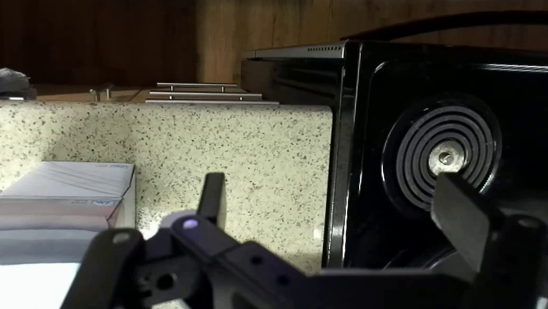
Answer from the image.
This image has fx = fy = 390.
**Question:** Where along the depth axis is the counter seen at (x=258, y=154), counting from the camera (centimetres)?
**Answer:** I'd say 53.1 cm.

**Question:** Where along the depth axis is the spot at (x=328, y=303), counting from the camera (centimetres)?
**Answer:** I'd say 7.7 cm.

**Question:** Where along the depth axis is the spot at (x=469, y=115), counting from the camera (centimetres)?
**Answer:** I'd say 53.0 cm.

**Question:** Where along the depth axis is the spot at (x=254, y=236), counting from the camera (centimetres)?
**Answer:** I'd say 55.7 cm.

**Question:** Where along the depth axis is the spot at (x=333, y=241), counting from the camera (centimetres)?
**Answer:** I'd say 56.7 cm.

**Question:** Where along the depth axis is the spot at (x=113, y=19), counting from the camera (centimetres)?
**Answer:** I'd say 118.4 cm.

